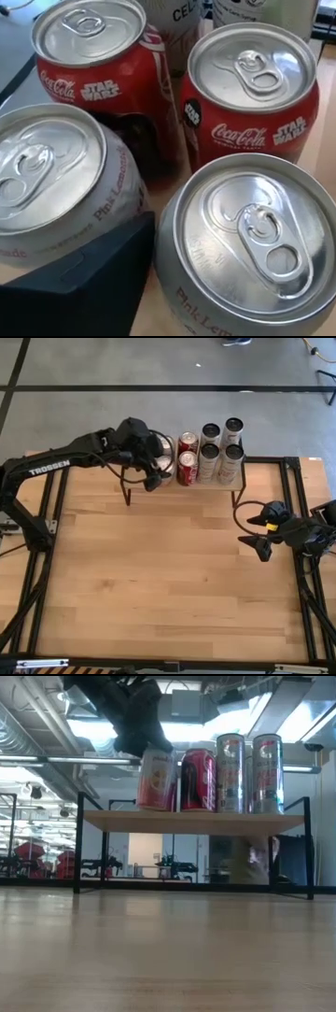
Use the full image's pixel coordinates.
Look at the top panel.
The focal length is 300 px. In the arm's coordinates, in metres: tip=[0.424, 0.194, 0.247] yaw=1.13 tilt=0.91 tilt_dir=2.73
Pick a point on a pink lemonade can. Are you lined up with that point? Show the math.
Pink lemonade can: at (252, 237)
Going straight down, the gripper lands at: (240, 223)
Error right in the image ≈ 0.002 m
Error up in the image ≈ -0.013 m
Image right, in the arm's axes = (cos(yaw), sin(yaw)) = (cos(1.13), sin(1.13)) = (0.427, 0.904)
Image up, in the arm's axes = (-sin(yaw), cos(yaw)) = (-0.904, 0.427)
Move = error right × image right + error up × image up = 0.002 × (0.427, 0.904) + (-0.013) × (-0.904, 0.427) = (0.013, -0.004) m
Target = tip + move = (0.424, 0.194) + (0.013, -0.004) = (0.437, 0.190) m
Length of the move = √(0.013² + (-0.004)²) = 0.014 m
Lined up (within 0.02 m)? 0.014 < 0.02, so yes
